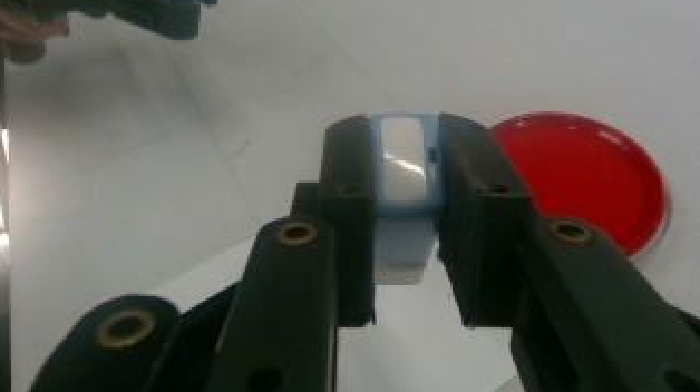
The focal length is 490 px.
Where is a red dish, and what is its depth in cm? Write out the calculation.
Position in the image: (589, 172)
Opposite edges: (494, 129), (664, 212)
Size in pixels = sqrt((664 - 494)**2 + (212 - 129)**2) = 189 px
Real size ~ 7.2 cm
Distance from the camera = focal length * real size / size in pixels = 490 * 7.2 / 189 = 18.7 cm
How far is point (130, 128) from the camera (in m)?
0.281
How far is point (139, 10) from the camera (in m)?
0.222
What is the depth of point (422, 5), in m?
0.327
